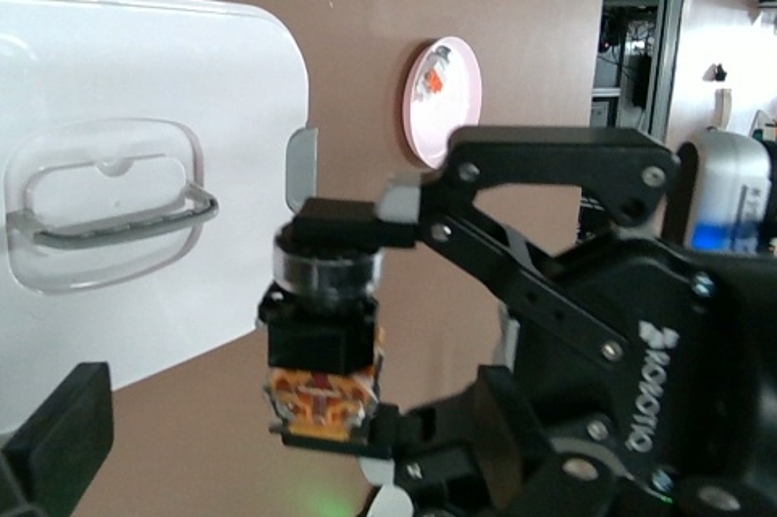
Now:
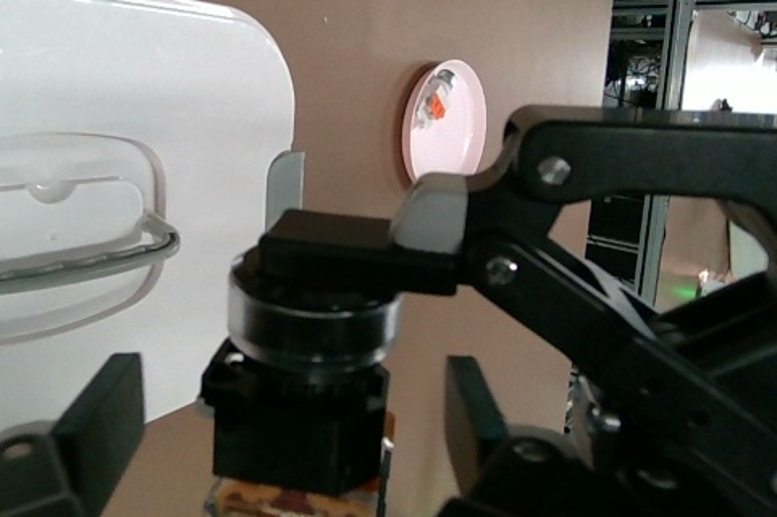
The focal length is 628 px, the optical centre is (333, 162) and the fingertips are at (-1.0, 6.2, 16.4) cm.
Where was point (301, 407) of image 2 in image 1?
[322, 322]
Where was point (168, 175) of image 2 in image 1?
[205, 151]
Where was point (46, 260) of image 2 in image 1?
[116, 222]
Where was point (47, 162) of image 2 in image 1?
[110, 143]
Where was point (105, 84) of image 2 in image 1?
[153, 78]
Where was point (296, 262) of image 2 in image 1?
[316, 232]
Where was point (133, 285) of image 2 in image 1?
[180, 242]
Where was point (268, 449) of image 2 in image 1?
[302, 349]
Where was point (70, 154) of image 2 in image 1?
[127, 136]
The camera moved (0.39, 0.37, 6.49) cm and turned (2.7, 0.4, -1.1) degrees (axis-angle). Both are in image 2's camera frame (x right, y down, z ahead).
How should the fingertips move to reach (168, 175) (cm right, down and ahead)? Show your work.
Same point in image 1: (205, 151)
Lens distortion: small
With the camera's turn undone = (205, 151) rotated by (-2.7, -0.4, 1.1) degrees = (200, 178)
Parallax in x = 200 - 168 = 32 px
Pixels from centre = 200 - 333 = -133 px
Depth = (focal length × move right - pixels from centre × move ahead) / parallax = (628 × 0.39 - (-133) × 6.49) / 32 = (244.92 - (-863.17)) / 32 = 1108.09 / 32 = 34.6 cm
Right of the camera = (x - centre x) × depth / focal length = (168 - 333) × 34.6 / 628 = -9.1 cm
Down from the camera = (y - centre y) × depth / focal length = (175 - 162) × 34.6 / 628 = 0.7 cm
From the fingertips = (right, down, depth) - fingertips = (-9.1, 0.7, 34.6) - (-1.0, 6.2, 16.4) = (-8.1, -5.5, 18.2) cm
Would closing now pinch that exact spot? no
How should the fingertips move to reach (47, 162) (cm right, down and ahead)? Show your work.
Same point in image 1: (110, 143)
Lens distortion: small
With the camera's turn undone = (110, 143) rotated by (-2.7, -0.4, 1.1) degrees = (105, 168)
Parallax in x = 105 - 47 = 58 px
Pixels from centre = 105 - 333 = -228 px
Depth = (focal length × move right - pixels from centre × move ahead) / parallax = (628 × 0.39 - (-228) × 6.49) / 58 = (244.92 - (-1479.72)) / 58 = 1724.64 / 58 = 29.7 cm
Right of the camera = (x - centre x) × depth / focal length = (47 - 333) × 29.7 / 628 = -13.5 cm
Down from the camera = (y - centre y) × depth / focal length = (162 - 162) × 29.7 / 628 = 0.0 cm
From the fingertips = (right, down, depth) - fingertips = (-13.5, 0.0, 29.7) - (-1.0, 6.2, 16.4) = (-12.5, -6.2, 13.3) cm
Would closing now pinch that exact spot? no
